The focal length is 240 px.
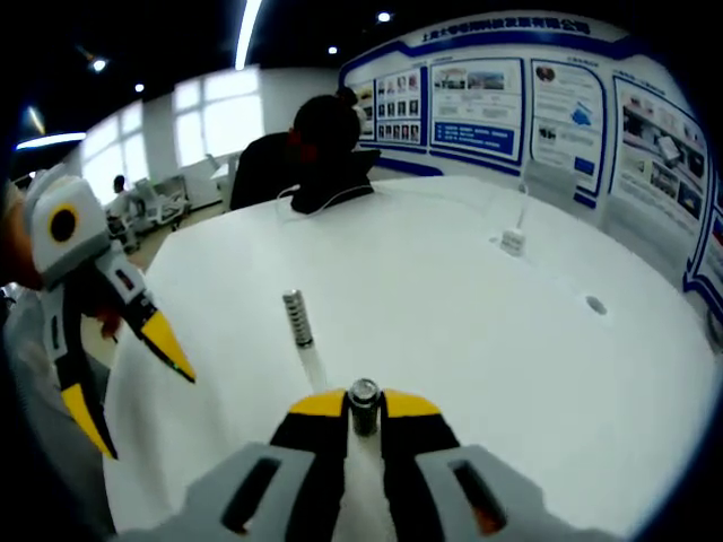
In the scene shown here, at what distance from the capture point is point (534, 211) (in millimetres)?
550

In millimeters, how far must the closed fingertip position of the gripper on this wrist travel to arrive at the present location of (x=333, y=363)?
64

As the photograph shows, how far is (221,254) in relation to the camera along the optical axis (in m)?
0.345

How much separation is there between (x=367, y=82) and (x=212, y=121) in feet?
8.949

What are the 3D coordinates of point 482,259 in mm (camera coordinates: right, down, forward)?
(171, -29, 315)

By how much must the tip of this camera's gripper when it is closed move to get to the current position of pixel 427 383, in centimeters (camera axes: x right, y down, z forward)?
(4.3, 1.7, 3.8)

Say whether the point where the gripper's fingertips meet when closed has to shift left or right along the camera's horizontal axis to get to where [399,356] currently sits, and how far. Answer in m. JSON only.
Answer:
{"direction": "right", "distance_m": 0.024}

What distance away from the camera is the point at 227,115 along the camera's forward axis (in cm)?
291.9

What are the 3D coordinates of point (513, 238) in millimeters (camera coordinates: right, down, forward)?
(225, -61, 307)

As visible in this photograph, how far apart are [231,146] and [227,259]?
14.279ft

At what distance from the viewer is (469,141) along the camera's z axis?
192.9 centimetres

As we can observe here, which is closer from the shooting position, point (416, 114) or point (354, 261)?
point (354, 261)

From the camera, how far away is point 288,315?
6.87 inches

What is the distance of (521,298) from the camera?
0.787 feet

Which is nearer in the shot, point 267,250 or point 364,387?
point 364,387

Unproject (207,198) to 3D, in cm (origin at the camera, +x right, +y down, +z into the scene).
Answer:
(-292.6, -150.4, 352.5)

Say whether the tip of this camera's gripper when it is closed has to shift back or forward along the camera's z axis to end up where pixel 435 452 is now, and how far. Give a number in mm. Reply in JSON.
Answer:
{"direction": "back", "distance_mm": 71}

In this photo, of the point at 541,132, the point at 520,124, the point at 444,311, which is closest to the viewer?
the point at 444,311

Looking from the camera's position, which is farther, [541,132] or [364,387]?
[541,132]

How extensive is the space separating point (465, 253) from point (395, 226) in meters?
0.137

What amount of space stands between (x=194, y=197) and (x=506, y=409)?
486.8cm

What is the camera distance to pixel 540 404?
130 mm

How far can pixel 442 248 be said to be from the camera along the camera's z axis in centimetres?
34.1

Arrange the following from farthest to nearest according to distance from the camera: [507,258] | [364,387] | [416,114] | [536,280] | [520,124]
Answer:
[416,114] > [520,124] > [507,258] > [536,280] > [364,387]

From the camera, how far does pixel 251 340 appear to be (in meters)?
0.200

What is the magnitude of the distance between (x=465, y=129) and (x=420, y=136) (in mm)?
703

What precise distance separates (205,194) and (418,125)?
148.50 inches
